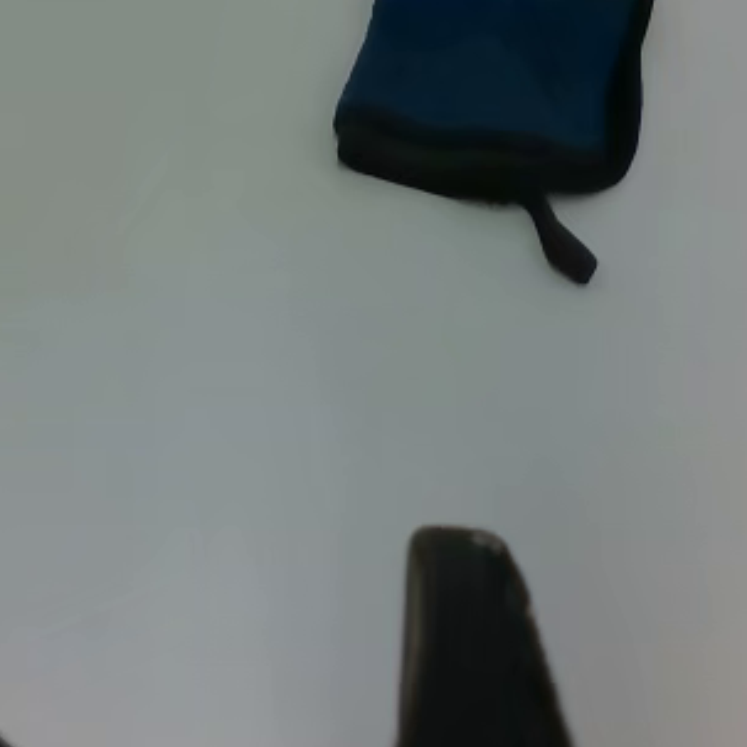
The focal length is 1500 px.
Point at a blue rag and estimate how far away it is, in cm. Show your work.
Pixel: (494, 85)
Edge pixels: (360, 50), (636, 135)
Apparent span = √((636 - 360)² + (135 - 50)²) = 289 px
True span ≈ 10.3 cm
Distance = focal length · true span / apparent span = 1500 · 10.3 / 289 = 53.5 cm
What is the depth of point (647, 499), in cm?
47.6
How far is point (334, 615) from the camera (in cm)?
46.3
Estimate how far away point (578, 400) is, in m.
0.50
